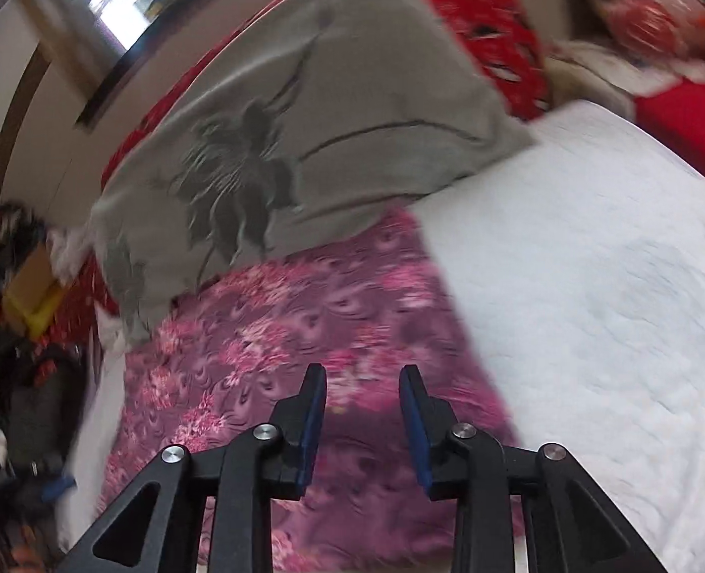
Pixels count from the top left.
what depth is the white quilted bed seen at (x=603, y=299) at
Answer in inches. Answer in a sentence. From the viewpoint of this photo, the white quilted bed seen at (x=603, y=299) is 5.6 inches away.
What distance is there between the spot at (x=510, y=434) and the spot at (x=271, y=235) (inches)? Answer in a sentence. The segment joining the spot at (x=510, y=434) and the spot at (x=271, y=235) has a length of 10.9 inches.
Work out how far the grey flowered pillow seen at (x=311, y=113) is from the camera's viewpoint. Answer in inches. Answer in a sentence. From the viewpoint of this photo, the grey flowered pillow seen at (x=311, y=113) is 10.2 inches away.
what's the real distance the grey flowered pillow seen at (x=311, y=113) to the white quilted bed seen at (x=603, y=299)
Answer in inches. Answer in a sentence. Taking depth into account, the grey flowered pillow seen at (x=311, y=113) and the white quilted bed seen at (x=603, y=299) are 11.0 inches apart.
